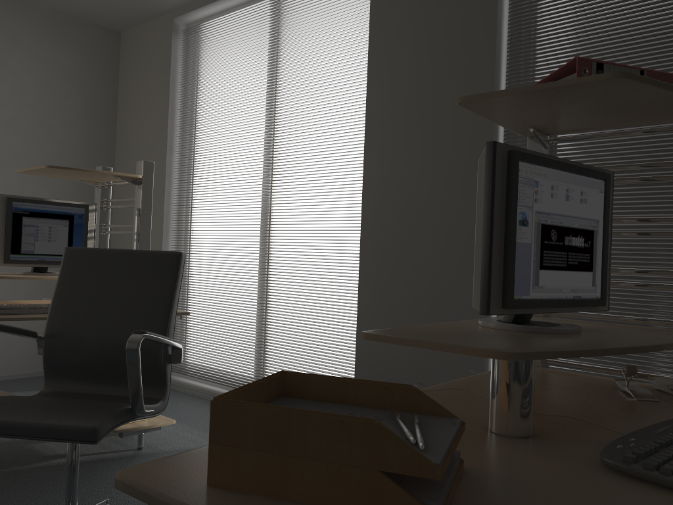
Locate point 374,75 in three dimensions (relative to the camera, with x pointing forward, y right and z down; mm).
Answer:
(3363, 222, -1018)

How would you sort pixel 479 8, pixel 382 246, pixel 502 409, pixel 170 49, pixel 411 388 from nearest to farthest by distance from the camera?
pixel 411 388 < pixel 502 409 < pixel 479 8 < pixel 382 246 < pixel 170 49

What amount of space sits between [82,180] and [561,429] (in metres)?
3.23

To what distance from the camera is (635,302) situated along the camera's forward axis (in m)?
2.50

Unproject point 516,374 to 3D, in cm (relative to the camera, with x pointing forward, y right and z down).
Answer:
(105, 32, 22)

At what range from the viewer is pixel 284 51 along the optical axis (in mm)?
3975

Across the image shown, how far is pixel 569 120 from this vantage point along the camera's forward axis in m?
1.64

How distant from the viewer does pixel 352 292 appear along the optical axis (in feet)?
11.9

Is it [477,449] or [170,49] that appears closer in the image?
[477,449]

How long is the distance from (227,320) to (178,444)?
1202 millimetres

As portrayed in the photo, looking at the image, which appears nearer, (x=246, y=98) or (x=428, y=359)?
(x=428, y=359)

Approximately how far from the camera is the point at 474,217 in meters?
2.93

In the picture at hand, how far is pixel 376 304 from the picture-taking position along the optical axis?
3.29 meters

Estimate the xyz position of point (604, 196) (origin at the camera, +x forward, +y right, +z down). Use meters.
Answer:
(1.51, 0.69, -0.14)

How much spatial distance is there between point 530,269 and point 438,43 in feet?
6.96

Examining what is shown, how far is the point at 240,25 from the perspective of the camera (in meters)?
4.26

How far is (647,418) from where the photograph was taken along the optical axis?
4.03 feet

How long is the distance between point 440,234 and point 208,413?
1961 millimetres

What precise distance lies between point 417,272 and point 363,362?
2.05 ft

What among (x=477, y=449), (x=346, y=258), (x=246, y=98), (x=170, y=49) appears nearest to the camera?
(x=477, y=449)

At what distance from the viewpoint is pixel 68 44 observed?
15.9 feet

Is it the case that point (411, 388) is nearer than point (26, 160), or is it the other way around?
point (411, 388)

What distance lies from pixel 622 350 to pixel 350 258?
2.55m
